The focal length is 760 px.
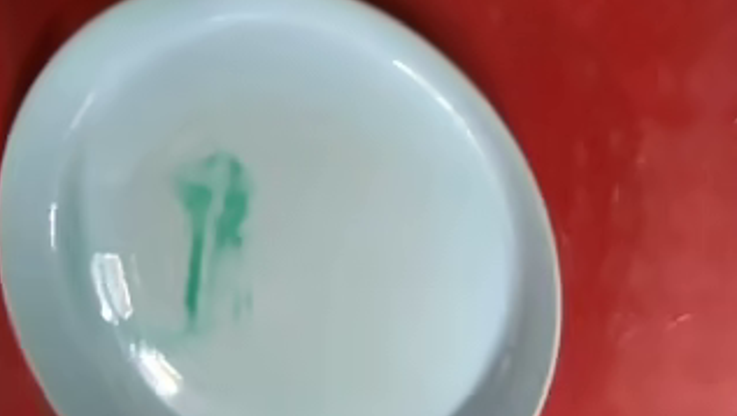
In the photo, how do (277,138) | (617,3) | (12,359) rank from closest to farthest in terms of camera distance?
(617,3) → (277,138) → (12,359)

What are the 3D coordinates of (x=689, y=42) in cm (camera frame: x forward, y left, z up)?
(20.1, -8.4, 4.3)

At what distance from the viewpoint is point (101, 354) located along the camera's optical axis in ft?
0.891

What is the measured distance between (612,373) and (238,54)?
148 millimetres

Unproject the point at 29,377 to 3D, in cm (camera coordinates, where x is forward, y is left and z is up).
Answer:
(27.9, 12.9, -6.4)

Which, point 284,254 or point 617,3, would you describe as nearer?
point 617,3

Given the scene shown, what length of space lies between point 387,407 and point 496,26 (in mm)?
126

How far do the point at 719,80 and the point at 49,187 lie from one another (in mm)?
209

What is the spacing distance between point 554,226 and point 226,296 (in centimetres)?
11.0

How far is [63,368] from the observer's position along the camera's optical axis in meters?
0.270

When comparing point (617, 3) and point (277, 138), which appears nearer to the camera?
point (617, 3)

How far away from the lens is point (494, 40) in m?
0.215

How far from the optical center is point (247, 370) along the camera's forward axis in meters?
0.261

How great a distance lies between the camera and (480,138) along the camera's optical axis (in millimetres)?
218

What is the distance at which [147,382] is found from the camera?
0.272 m

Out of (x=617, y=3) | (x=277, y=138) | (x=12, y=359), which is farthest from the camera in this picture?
(x=12, y=359)

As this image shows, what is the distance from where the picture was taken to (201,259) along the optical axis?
0.254 meters

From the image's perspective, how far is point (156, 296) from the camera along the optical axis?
0.262 metres

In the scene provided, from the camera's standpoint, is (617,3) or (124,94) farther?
(124,94)

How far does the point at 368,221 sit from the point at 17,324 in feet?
0.438

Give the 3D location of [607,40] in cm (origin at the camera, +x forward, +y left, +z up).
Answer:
(20.6, -6.4, 4.5)

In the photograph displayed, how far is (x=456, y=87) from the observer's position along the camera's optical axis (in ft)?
0.705

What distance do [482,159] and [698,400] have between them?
0.095 meters
